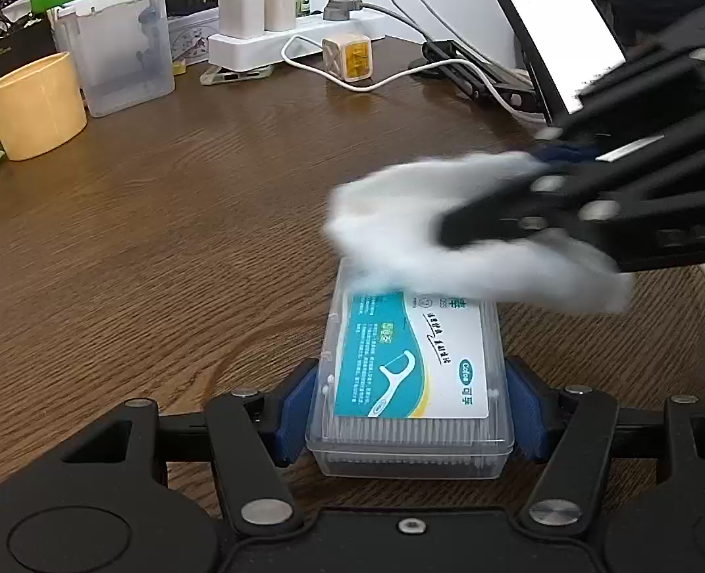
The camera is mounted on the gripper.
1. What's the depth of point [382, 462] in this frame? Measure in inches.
around 4.7 in
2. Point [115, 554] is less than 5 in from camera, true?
yep
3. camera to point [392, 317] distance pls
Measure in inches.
around 5.7 in
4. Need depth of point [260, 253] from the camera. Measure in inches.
around 9.1 in
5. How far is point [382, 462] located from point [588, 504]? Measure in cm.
around 6.6 cm
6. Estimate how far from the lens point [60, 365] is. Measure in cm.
around 18.5 cm
